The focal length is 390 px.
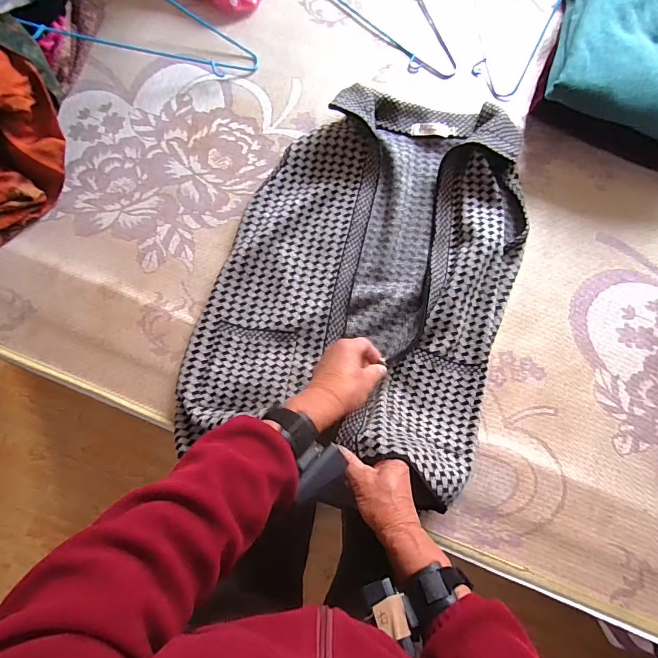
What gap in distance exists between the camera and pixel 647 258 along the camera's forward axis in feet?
2.036

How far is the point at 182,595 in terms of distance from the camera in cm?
28.0

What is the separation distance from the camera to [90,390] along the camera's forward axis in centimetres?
61.7

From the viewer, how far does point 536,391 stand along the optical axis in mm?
593

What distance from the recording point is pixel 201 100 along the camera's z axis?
2.288 feet

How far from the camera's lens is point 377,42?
0.705 metres

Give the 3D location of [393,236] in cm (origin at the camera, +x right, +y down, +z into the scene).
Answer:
(10.5, -15.2, 62.6)

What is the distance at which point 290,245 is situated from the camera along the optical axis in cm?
63.9

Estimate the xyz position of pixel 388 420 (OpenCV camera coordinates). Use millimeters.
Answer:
(78, 119, 519)

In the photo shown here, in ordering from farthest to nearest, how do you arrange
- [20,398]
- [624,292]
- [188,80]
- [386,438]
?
1. [20,398]
2. [188,80]
3. [624,292]
4. [386,438]

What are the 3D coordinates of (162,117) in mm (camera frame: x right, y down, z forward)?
(-303, -386, 698)

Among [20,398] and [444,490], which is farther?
[20,398]

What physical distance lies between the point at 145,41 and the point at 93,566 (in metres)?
0.859

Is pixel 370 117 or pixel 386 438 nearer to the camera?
pixel 386 438

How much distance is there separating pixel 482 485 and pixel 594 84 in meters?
0.611

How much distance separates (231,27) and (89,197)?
417 mm

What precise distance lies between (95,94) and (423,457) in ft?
2.739

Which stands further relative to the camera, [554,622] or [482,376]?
[554,622]

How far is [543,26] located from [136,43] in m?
0.749

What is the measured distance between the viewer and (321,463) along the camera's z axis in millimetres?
412

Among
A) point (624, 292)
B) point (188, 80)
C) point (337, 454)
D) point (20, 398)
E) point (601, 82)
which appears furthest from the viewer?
point (20, 398)

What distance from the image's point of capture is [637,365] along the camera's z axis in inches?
23.49

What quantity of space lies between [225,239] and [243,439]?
16.05 inches
